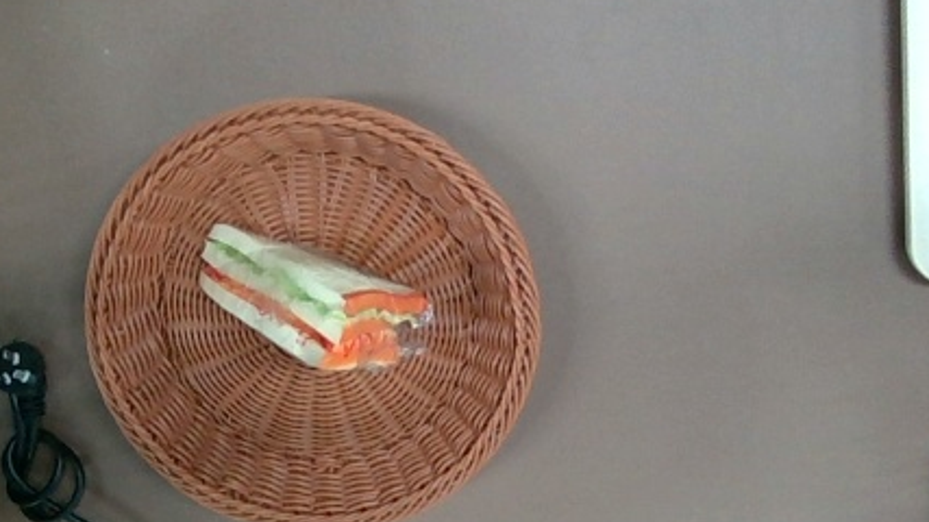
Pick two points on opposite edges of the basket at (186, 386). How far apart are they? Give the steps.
True span ≈ 29.3 cm
Edges: (85, 317), (540, 317)
Span in the image = 540 − 85 = 455 px
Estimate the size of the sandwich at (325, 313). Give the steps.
True span ≈ 14.6 cm
Edges: (208, 270), (412, 346)
Span in the image = √((412 − 208)² + (346 − 270)²) = 218 px
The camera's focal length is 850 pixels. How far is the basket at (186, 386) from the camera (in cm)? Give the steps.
Depth = focal length × true span ÷ span in the image = 850 × 29.3 ÷ 455 = 54.7 cm
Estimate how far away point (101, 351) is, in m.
0.553
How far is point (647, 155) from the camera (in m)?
0.554
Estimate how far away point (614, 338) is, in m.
0.589
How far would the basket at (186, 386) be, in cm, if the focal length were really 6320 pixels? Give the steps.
Depth = focal length × true span ÷ span in the image = 6320 × 29.3 ÷ 455 = 407.0 cm
